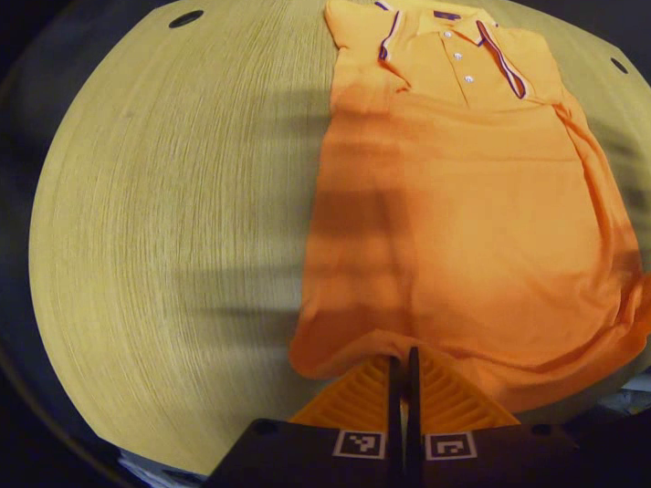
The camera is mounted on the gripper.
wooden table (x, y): (167, 218)
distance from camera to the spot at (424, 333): 18.7 centimetres
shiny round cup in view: No
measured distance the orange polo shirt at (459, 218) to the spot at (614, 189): 22.1 centimetres
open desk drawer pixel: Can't see any open desk drawer
